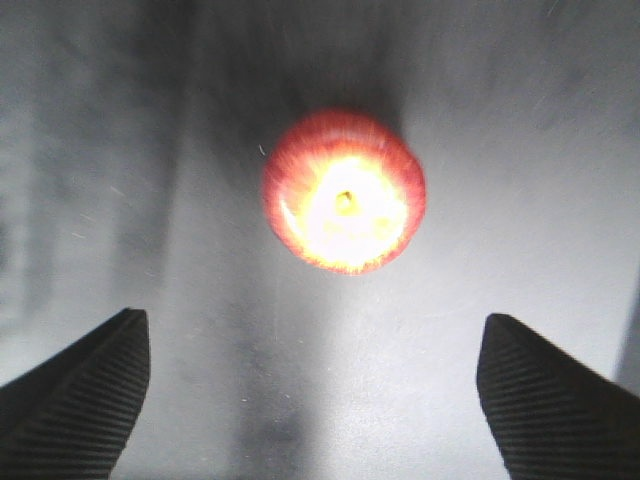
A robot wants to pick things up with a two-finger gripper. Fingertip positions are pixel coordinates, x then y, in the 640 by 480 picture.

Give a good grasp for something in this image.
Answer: [[253, 216], [432, 159]]

